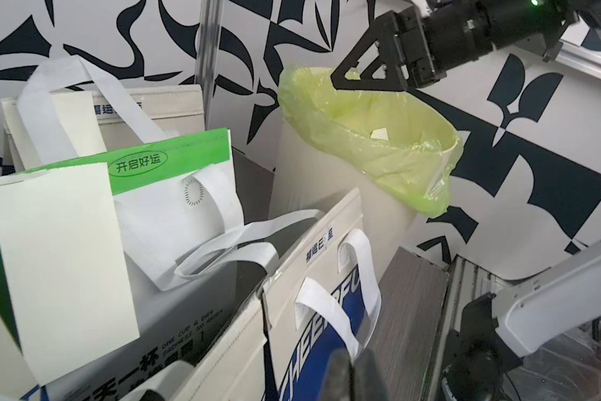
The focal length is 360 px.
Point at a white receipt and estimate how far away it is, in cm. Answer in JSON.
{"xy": [56, 220], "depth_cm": 25.7}
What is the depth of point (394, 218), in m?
0.485
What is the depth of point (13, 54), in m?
0.538
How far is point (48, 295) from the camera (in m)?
0.250
